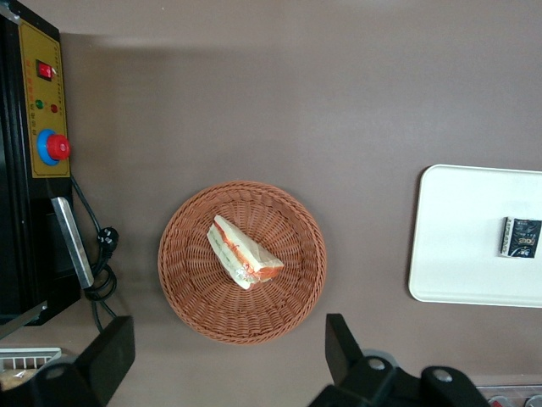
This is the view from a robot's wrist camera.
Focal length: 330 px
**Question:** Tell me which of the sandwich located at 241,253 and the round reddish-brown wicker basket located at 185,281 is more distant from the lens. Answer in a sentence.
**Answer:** Ranking the sandwich located at 241,253 and the round reddish-brown wicker basket located at 185,281 by depth, the farther comes out as the round reddish-brown wicker basket.

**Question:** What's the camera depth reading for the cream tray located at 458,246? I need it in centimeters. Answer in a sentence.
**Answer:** The camera sees the cream tray located at 458,246 at a depth of 63.5 cm.

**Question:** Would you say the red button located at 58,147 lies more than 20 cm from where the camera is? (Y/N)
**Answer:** Y

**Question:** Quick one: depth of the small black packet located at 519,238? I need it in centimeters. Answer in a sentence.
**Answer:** The scene depth at the small black packet located at 519,238 is 61.8 cm.

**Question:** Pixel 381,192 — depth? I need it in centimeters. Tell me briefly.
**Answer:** Pixel 381,192 has a depth from the camera of 62.1 cm.

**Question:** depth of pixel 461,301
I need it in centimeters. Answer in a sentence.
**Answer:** By my estimate, pixel 461,301 is 64.9 cm from the camera.

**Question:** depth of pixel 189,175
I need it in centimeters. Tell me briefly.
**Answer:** The scene depth at pixel 189,175 is 60.9 cm.

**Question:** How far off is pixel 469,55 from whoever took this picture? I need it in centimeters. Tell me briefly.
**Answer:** The camera's distance to pixel 469,55 comes out to 59.5 cm.

